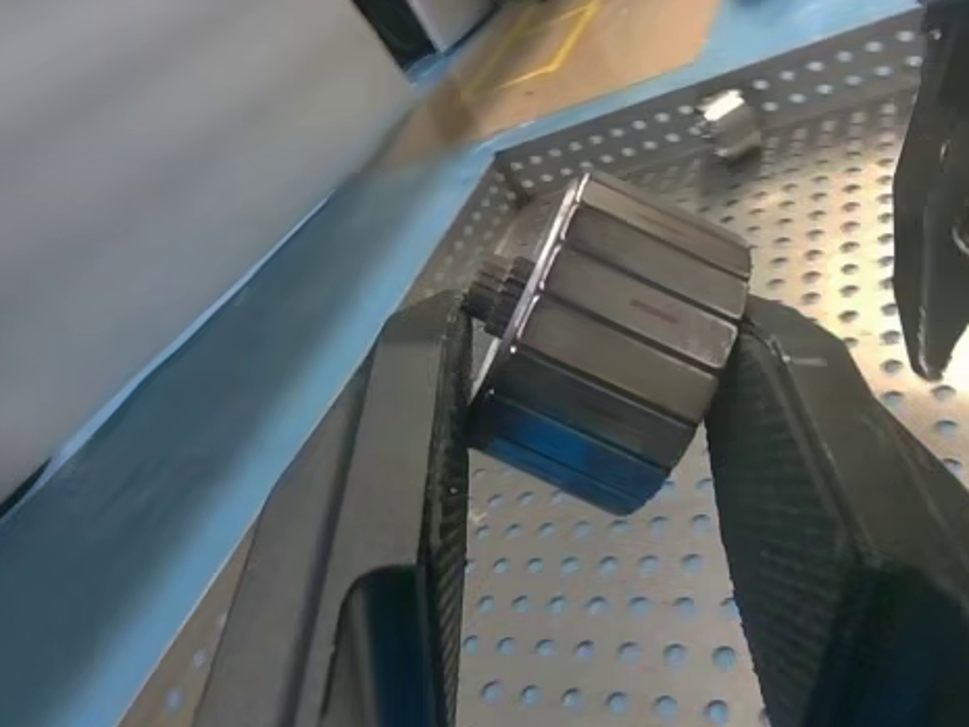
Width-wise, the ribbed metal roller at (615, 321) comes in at 1.1 inches.
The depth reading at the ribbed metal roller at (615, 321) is 3.3 inches.
